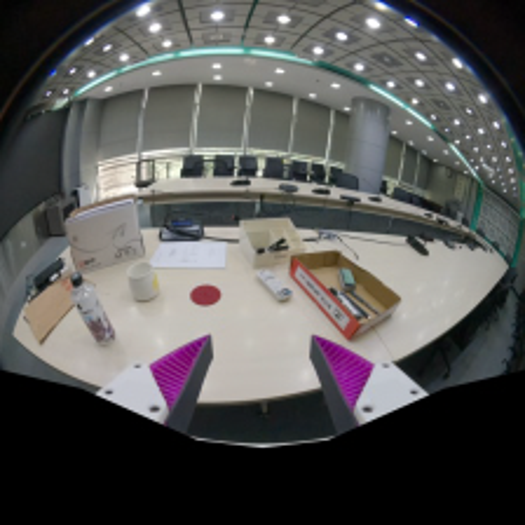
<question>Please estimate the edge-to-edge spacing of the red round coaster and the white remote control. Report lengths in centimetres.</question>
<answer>roughly 13.0 cm</answer>
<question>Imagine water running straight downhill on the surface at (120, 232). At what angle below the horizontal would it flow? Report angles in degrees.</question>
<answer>roughly 89 deg</answer>
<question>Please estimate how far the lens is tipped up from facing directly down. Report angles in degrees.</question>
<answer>roughly 59 deg</answer>
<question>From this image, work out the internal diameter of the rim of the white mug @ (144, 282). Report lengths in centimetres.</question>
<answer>roughly 7.4 cm</answer>
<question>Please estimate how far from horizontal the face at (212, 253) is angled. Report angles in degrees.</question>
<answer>roughly 1 deg</answer>
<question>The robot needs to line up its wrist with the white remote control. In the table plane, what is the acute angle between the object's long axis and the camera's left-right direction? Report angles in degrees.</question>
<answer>roughly 58 deg</answer>
